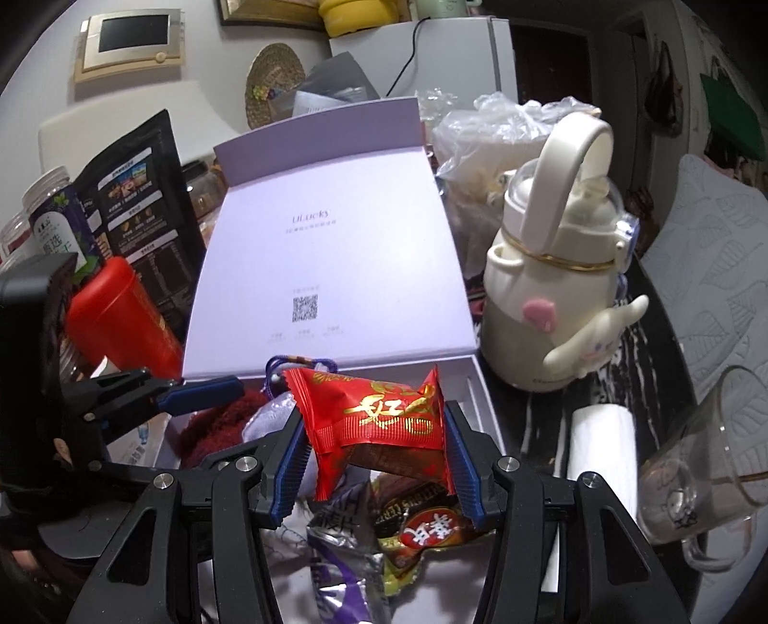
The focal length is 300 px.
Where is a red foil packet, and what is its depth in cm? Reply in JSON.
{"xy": [377, 425], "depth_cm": 8.9}
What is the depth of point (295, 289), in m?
0.21
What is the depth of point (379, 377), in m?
0.19
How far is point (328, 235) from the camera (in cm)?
22.7
